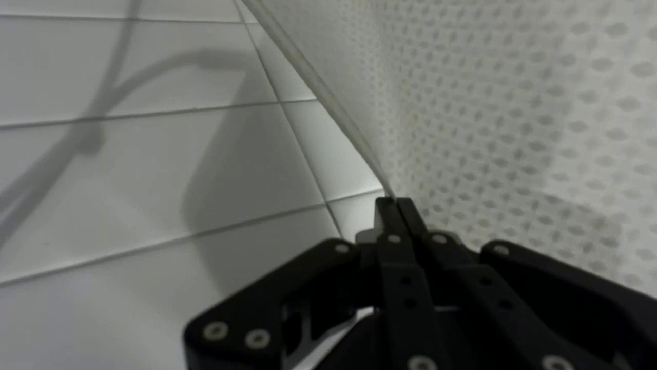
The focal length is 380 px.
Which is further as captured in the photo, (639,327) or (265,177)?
(265,177)

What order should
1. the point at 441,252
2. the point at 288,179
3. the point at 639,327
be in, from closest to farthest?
1. the point at 639,327
2. the point at 441,252
3. the point at 288,179

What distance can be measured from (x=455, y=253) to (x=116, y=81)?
195mm

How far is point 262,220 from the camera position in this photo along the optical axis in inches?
7.82

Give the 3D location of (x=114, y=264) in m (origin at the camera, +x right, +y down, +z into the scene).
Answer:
(-0.092, 0.033, 0.161)

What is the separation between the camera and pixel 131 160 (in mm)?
187

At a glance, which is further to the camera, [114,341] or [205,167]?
[205,167]

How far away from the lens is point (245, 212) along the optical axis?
197mm

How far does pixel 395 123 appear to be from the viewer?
177 mm

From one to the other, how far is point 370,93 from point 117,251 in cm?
13.3

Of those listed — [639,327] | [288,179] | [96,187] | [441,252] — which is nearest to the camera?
[639,327]

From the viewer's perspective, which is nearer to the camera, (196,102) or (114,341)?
(114,341)

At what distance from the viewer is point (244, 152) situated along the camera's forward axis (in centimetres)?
21.5

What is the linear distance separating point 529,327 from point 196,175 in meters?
0.166

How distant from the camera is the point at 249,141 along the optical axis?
22.1 cm

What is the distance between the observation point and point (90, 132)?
186mm

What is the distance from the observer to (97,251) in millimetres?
161

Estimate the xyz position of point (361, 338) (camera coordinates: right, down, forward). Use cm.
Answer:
(0.7, 3.5, 8.6)

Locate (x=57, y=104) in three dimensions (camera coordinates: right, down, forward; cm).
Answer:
(-13.5, -4.1, 18.6)

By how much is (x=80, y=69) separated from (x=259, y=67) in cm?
10.4

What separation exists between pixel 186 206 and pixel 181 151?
0.108 feet

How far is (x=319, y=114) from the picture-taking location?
260mm

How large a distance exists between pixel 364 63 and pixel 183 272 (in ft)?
0.415
